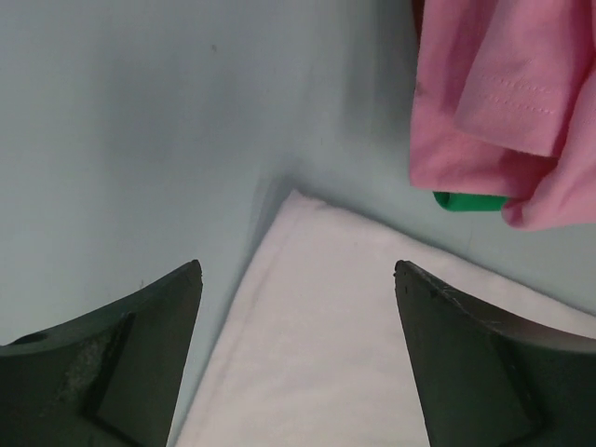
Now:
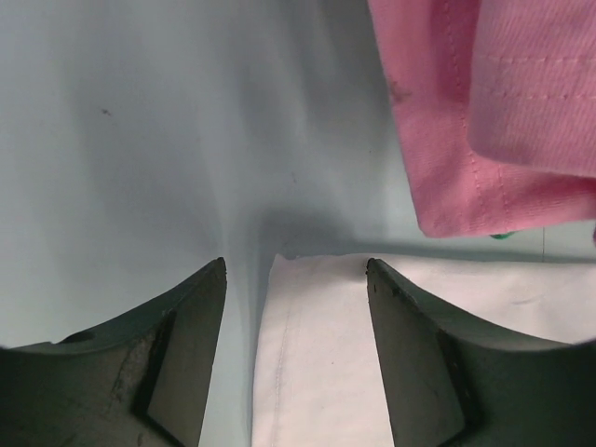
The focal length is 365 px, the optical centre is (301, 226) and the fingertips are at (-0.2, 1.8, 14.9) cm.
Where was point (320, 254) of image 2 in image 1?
[323, 200]
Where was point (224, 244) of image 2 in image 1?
[253, 181]
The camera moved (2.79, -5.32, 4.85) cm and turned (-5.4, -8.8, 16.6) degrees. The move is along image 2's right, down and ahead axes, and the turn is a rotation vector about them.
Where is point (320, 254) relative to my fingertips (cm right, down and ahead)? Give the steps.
In image 1: (323, 200)
Lens distortion: small
Without the rotation = (323, 200) rotated by (5.4, 8.8, -16.6) degrees = (366, 151)
Shift in y = 151 - 254 = -103 px
Pixels from centre = 151 - 226 = -75 px
Depth = (focal length * move down - pixels from centre * move ahead) / shift = (365 * (-5.32) - (-75) * 4.85) / (-103) = (-1941.8 - (-363.75)) / (-103) = -1578.05 / (-103) = 15.3 cm
Right of the camera = (x - centre x) * depth / focal length = (320 - 301) * 15.3 / 365 = 0.8 cm
Down from the camera = (y - centre y) * depth / focal length = (254 - 226) * 15.3 / 365 = 1.2 cm
Offset = (right, down, depth) - fingertips = (0.8, 1.2, 15.3) - (-0.2, 1.8, 14.9) = (1.0, -0.6, 0.4) cm
Between the fingers? maybe
